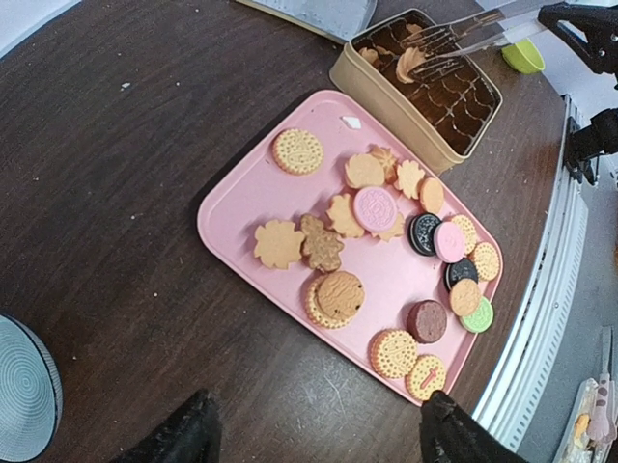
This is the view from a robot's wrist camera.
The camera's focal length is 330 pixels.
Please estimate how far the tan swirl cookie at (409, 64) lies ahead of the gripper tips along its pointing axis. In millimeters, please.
Roughly 271 mm ahead of the tips.
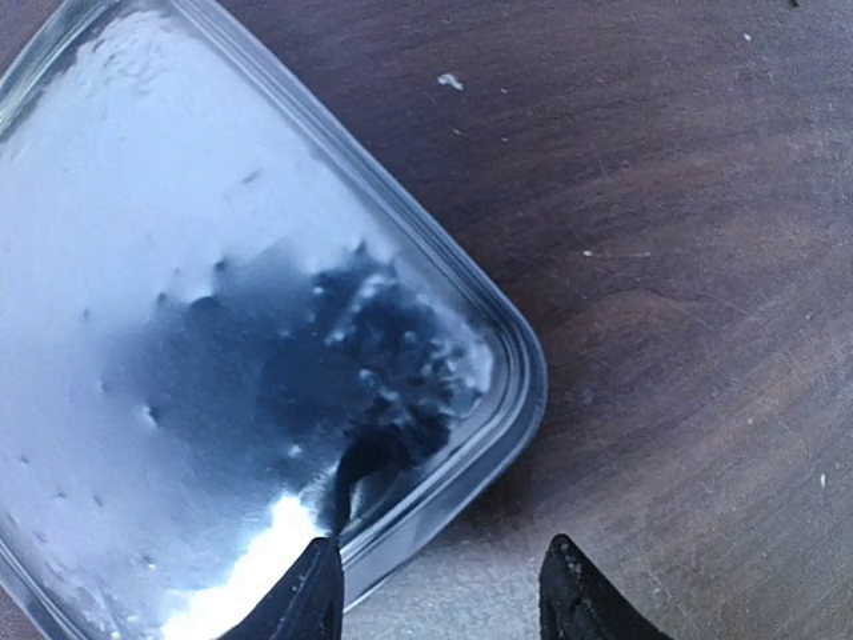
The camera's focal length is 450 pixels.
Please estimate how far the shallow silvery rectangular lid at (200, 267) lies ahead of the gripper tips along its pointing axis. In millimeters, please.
Roughly 34 mm ahead of the tips.
